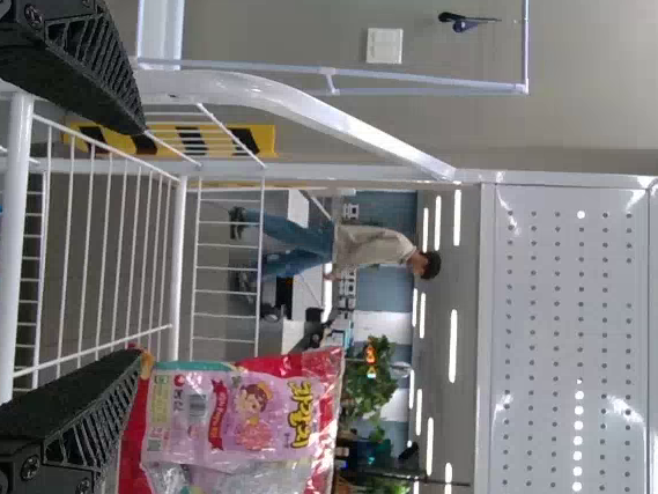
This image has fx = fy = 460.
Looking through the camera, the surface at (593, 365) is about 49 cm away.
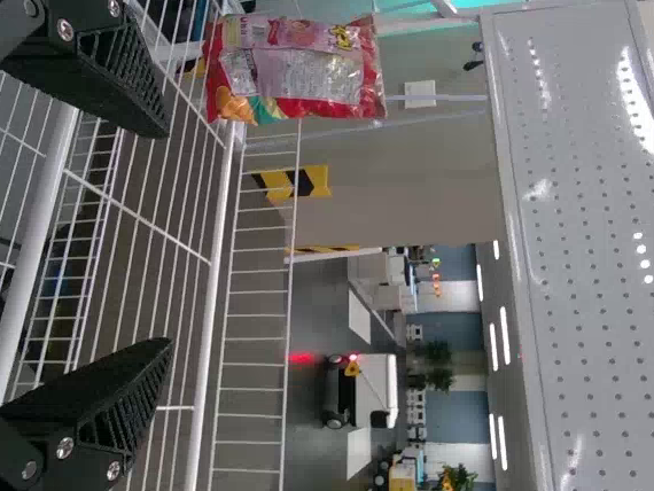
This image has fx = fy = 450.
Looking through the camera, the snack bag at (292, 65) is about 53 cm away.
